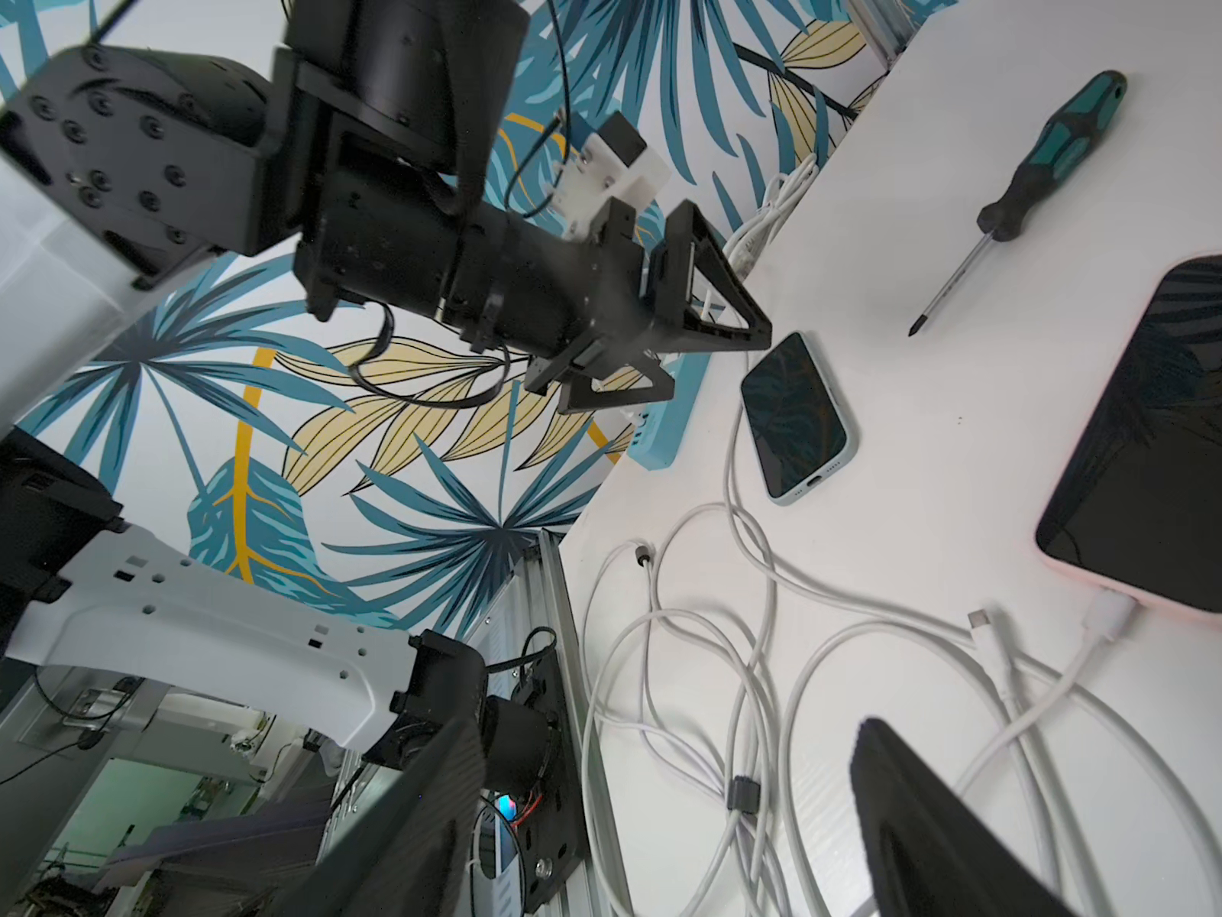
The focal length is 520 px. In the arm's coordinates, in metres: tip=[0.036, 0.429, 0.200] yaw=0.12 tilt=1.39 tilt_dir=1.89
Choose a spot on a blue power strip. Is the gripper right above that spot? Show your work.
Blue power strip: at (662, 422)
Where the gripper would land: (1057, 907)
Offset right in the picture ≈ -0.173 m
Offset up in the picture ≈ 0.380 m
Picture right, in the arm's axes = (cos(yaw), sin(yaw)) = (cos(0.12), sin(0.12)) = (0.993, 0.120)
Picture up, in the arm's axes = (-sin(yaw), cos(yaw)) = (-0.120, 0.993)
Move = offset right · picture right + offset up · picture up = -0.173 · (0.993, 0.120) + 0.380 · (-0.120, 0.993) = (-0.217, 0.357) m
Target = tip + move = (0.036, 0.429) + (-0.217, 0.357) = (-0.181, 0.786) m
Distance to move = √((-0.217)² + 0.357²) = 0.418 m
Lined up (within 0.02 m)? 0.418 ≥ 0.02, so no
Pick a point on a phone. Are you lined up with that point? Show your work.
Phone: at (805, 441)
Where the gripper would land: (1057, 907)
Offset right in the picture ≈ -0.036 m
Offset up in the picture ≈ 0.251 m
Picture right, in the arm's axes = (cos(yaw), sin(yaw)) = (cos(0.12), sin(0.12)) = (0.993, 0.120)
Picture up, in the arm's axes = (-sin(yaw), cos(yaw)) = (-0.120, 0.993)
Move = offset right · picture right + offset up · picture up = -0.036 · (0.993, 0.120) + 0.251 · (-0.120, 0.993) = (-0.066, 0.245) m
Target = tip + move = (0.036, 0.429) + (-0.066, 0.245) = (-0.030, 0.674) m
Distance to move = √((-0.066)² + 0.245²) = 0.254 m
Lined up (within 0.02 m)? 0.254 ≥ 0.02, so no
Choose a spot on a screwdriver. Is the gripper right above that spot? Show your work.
Screwdriver: at (1069, 135)
Where the gripper would land: (1057, 907)
Offset right in the picture ≈ 0.184 m
Offset up in the picture ≈ 0.306 m
Picture right, in the arm's axes = (cos(yaw), sin(yaw)) = (cos(0.12), sin(0.12)) = (0.993, 0.120)
Picture up, in the arm's axes = (-sin(yaw), cos(yaw)) = (-0.120, 0.993)
Move = offset right · picture right + offset up · picture up = 0.184 · (0.993, 0.120) + 0.306 · (-0.120, 0.993) = (0.146, 0.326) m
Target = tip + move = (0.036, 0.429) + (0.146, 0.326) = (0.182, 0.755) m
Distance to move = √(0.146² + 0.326²) = 0.357 m
Lined up (within 0.02 m)? 0.357 ≥ 0.02, so no
